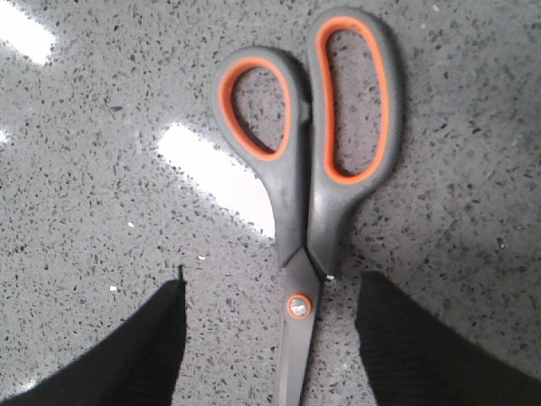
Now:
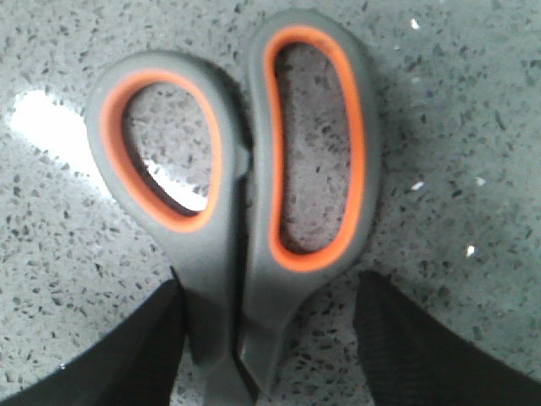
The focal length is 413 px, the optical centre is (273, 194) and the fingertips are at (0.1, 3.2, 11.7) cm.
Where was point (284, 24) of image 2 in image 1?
[329, 17]
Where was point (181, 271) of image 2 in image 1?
[268, 187]
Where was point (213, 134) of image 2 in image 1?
[285, 94]
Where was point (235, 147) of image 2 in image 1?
[299, 102]
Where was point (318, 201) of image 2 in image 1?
[367, 141]
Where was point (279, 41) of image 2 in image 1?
[326, 28]
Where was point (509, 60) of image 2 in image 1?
[513, 25]
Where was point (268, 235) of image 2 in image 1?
[323, 160]
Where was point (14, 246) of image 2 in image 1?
[173, 177]
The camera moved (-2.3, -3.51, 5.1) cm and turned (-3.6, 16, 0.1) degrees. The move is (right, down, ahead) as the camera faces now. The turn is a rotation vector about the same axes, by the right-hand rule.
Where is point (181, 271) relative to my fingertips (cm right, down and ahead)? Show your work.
In image 1: (268, 187)
Lens distortion: small
With the camera's turn undone = (268, 187) rotated by (3.6, -16, -0.1) degrees = (149, 160)
Parallax in y = 160 − 271 = -111 px
Pixels from centre = 160 − 194 = -34 px
Depth = (focal length × move down − pixels from centre × move ahead) ÷ parallax = (413 × (-3.51) − (-34) × 5.1) ÷ (-111) = (-1449.63 − (-173.4)) ÷ (-111) = -1276.23 ÷ (-111) = 11.5 cm
Right of the camera = (x − centre x) × depth ÷ focal length = (181 − 273) × 11.5 ÷ 413 = -2.6 cm
Down from the camera = (y − centre y) × depth ÷ focal length = (271 − 194) × 11.5 ÷ 413 = 2.1 cm
Offset = (right, down, depth) − fingertips = (-2.6, 2.1, 11.5) − (0.1, 3.2, 11.7) = (-2.7, -1.1, -0.2) cm
Is that point where the fingertips would close? maybe
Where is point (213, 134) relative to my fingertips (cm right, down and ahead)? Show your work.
In image 1: (285, 94)
Lens distortion: small
With the camera's turn undone = (285, 94) rotated by (3.6, -16, -0.1) degrees = (166, 62)
Parallax in y = 62 − 134 = -72 px
Pixels from centre = 62 − 194 = -132 px
Depth = (focal length × move down − pixels from centre × move ahead) ÷ parallax = (413 × (-3.51) − (-132) × 5.1) ÷ (-72) = (-1449.63 − (-673.2)) ÷ (-72) = -776.43 ÷ (-72) = 10.8 cm
Right of the camera = (x − centre x) × depth ÷ focal length = (213 − 273) × 10.8 ÷ 413 = -1.6 cm
Down from the camera = (y − centre y) × depth ÷ focal length = (134 − 194) × 10.8 ÷ 413 = -1.6 cm
Offset = (right, down, depth) − fingertips = (-1.6, -1.6, 10.8) − (0.1, 3.2, 11.7) = (-1.7, -4.8, -0.9) cm
Is that point where the fingertips would close? no
